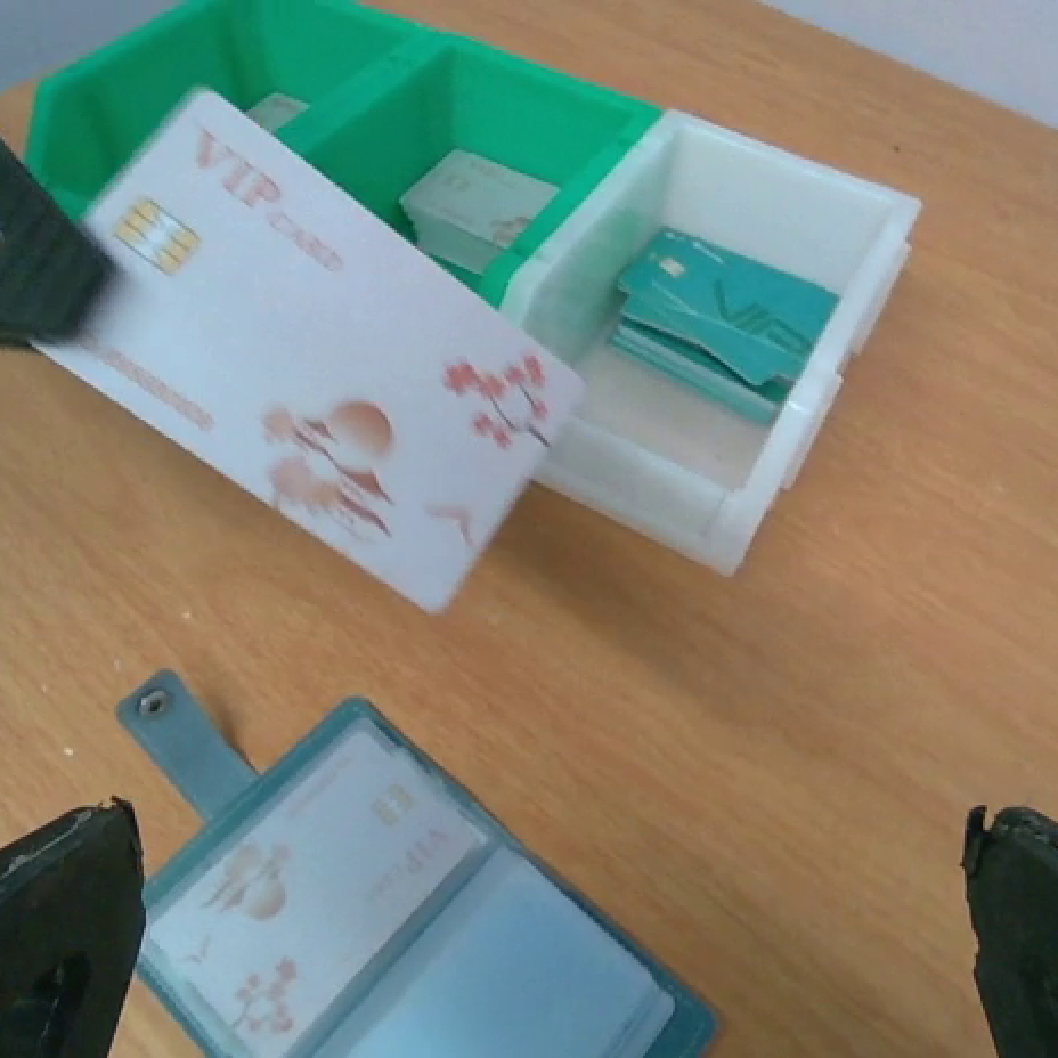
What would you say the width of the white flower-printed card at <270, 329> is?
roughly 2.0 inches
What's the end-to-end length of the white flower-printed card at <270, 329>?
roughly 3.3 inches
